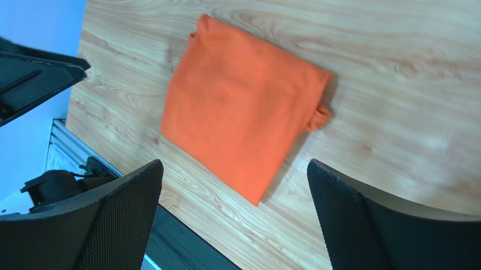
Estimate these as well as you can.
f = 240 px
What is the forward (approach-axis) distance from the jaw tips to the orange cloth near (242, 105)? roughly 6.6 in
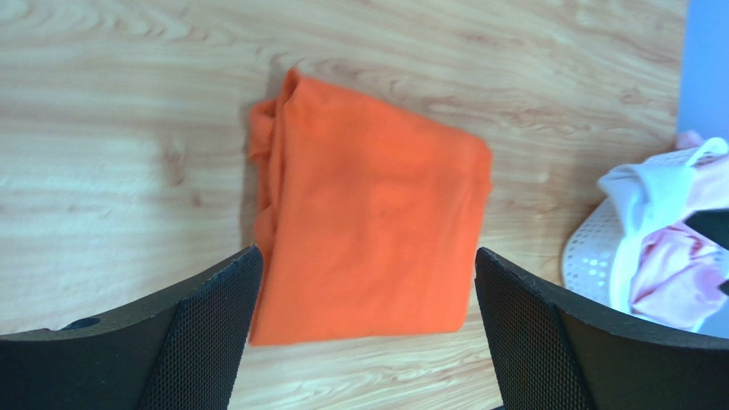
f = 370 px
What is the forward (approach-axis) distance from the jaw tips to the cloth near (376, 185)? roughly 5.5 in
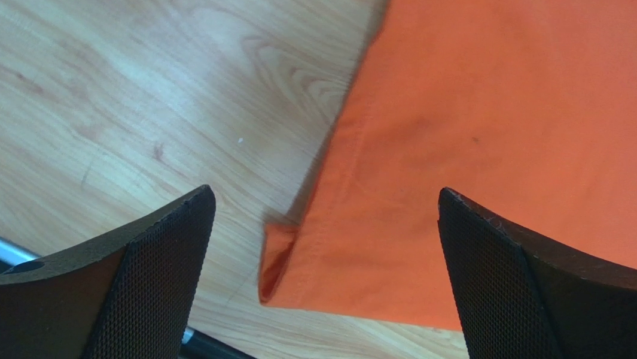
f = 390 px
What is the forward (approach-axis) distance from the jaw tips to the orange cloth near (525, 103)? roughly 4.0 in
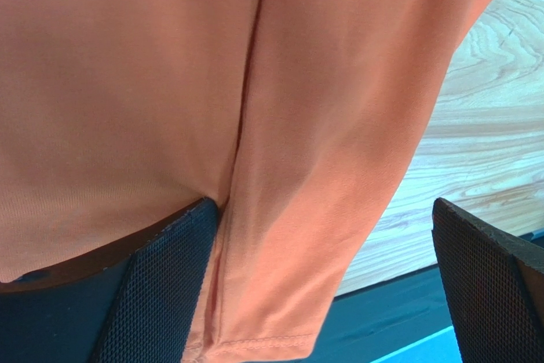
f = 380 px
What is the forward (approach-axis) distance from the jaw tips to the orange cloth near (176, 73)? roughly 0.5 in
